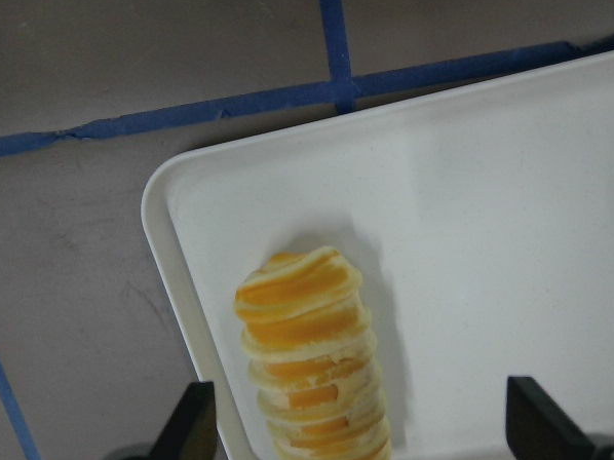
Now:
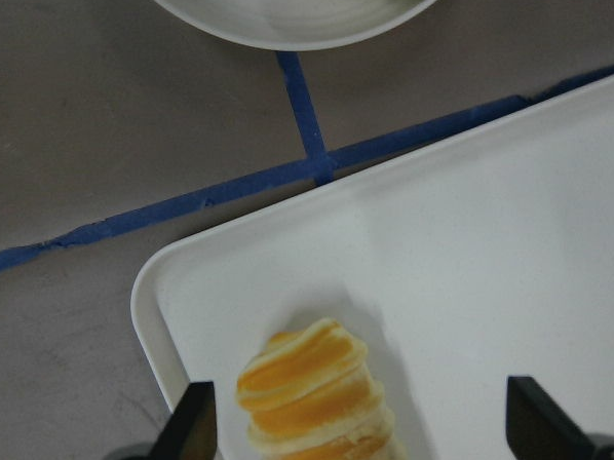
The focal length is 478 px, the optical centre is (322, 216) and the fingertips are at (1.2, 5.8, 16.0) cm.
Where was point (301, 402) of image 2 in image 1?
[293, 322]
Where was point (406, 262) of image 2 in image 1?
[414, 201]
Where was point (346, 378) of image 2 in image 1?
[338, 305]
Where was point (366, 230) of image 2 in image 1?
[379, 164]
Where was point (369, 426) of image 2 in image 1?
[351, 349]
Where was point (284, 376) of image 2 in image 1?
[280, 295]
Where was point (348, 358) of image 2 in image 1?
[342, 287]
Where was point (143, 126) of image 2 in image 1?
[162, 22]
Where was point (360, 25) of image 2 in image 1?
out of view
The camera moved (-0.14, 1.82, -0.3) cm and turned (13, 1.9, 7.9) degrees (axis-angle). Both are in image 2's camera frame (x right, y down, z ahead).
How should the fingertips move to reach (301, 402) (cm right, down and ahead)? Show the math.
In image 1: (293, 322)
Lens distortion: small
Corrected for the turn = (293, 322) rotated by (-13, -1.9, -7.9) degrees = (298, 449)
Shift in y = 449 - 402 = 47 px
Pixels from centre = 449 - 216 = 233 px
Depth = (focal length * move down - pixels from centre * move ahead) / shift = (478 * 1.82 - 233 * (-0.3)) / 47 = (869.96 - (-69.9)) / 47 = 939.86 / 47 = 20.0 cm
Right of the camera = (x - centre x) * depth / focal length = (301 - 322) * 20.0 / 478 = -0.9 cm
Down from the camera = (y - centre y) * depth / focal length = (402 - 216) * 20.0 / 478 = 7.8 cm
Offset = (right, down, depth) - fingertips = (-0.9, 7.8, 20.0) - (1.2, 5.8, 16.0) = (-2.1, 2.0, 4.0) cm
Would closing now pinch that exact spot? no
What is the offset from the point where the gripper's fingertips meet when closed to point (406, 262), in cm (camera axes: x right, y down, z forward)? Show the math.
In image 1: (414, 201)
Lens distortion: small
Corrected for the turn = (414, 201) rotated by (-13, -1.9, -7.9) degrees = (404, 298)
Shift in y = 298 - 262 = 36 px
Pixels from centre = 298 - 216 = 82 px
Depth = (focal length * move down - pixels from centre * move ahead) / shift = (478 * 1.82 - 82 * (-0.3)) / 36 = (869.96 - (-24.6)) / 36 = 894.56 / 36 = 24.8 cm
Right of the camera = (x - centre x) * depth / focal length = (406 - 322) * 24.8 / 478 = 4.4 cm
Down from the camera = (y - centre y) * depth / focal length = (262 - 216) * 24.8 / 478 = 2.4 cm
Offset = (right, down, depth) - fingertips = (4.4, 2.4, 24.8) - (1.2, 5.8, 16.0) = (3.2, -3.4, 8.8) cm
Would closing now pinch that exact spot? no
